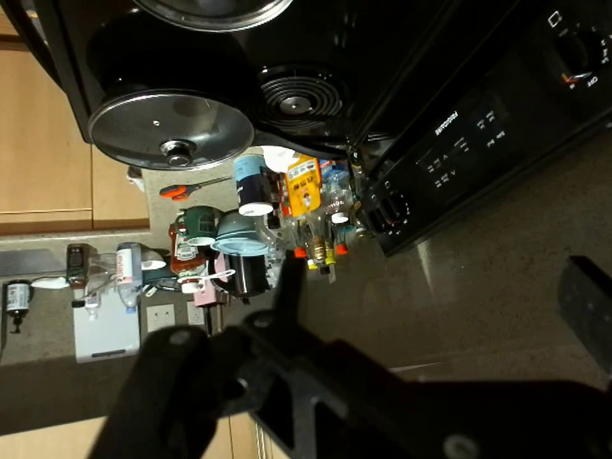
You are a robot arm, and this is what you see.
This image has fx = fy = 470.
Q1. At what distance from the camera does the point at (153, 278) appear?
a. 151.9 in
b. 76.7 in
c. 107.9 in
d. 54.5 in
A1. b

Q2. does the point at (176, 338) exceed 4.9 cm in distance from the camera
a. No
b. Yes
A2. b

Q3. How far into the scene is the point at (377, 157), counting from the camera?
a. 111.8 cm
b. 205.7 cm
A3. a

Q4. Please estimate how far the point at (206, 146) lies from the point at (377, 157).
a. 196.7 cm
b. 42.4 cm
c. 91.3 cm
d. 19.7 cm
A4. b

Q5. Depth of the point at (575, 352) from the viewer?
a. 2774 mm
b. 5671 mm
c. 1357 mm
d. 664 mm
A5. d

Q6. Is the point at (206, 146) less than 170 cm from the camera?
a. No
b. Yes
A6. b

